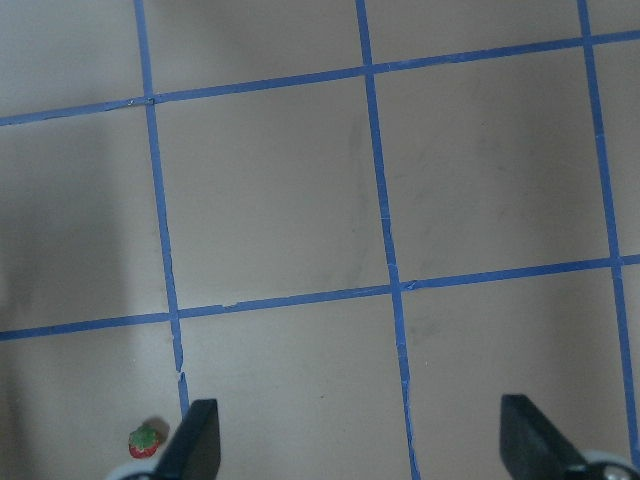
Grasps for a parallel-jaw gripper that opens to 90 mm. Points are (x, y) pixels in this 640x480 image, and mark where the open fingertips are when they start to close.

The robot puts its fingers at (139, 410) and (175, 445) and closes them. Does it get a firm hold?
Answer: No

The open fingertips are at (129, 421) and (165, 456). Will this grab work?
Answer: Yes

